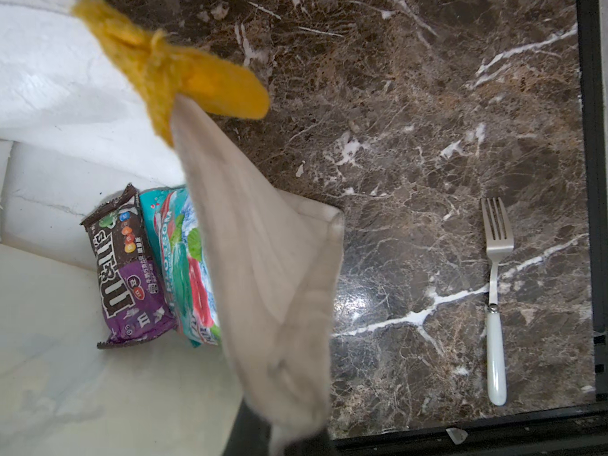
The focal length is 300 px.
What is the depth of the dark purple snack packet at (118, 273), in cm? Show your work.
Real size ~ 11.9 cm
Opposite edges: (99, 206), (139, 342)
Size in the image = sqrt((139 - 99)**2 + (342 - 206)**2) = 142 px
Distance from the camera = focal length * real size / size in the image = 300 * 11.9 / 142 = 25.1 cm
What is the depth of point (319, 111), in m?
0.272
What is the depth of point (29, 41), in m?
0.089
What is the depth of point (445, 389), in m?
0.296
